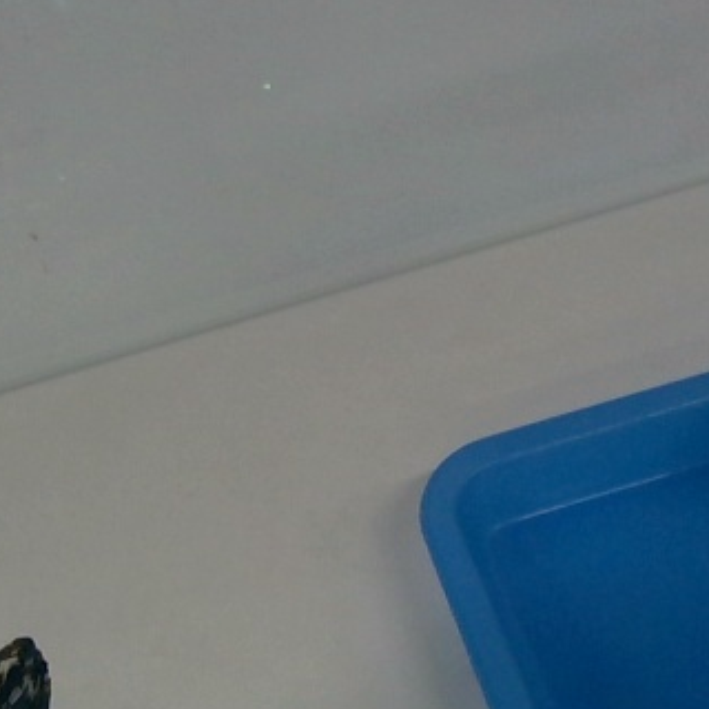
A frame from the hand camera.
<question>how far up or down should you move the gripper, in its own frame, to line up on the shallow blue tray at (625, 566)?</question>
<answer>Down by 13.4 cm.</answer>
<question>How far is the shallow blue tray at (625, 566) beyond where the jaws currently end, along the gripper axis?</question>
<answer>19.9 cm.</answer>
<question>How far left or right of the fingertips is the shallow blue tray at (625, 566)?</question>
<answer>Right by 9.8 cm.</answer>
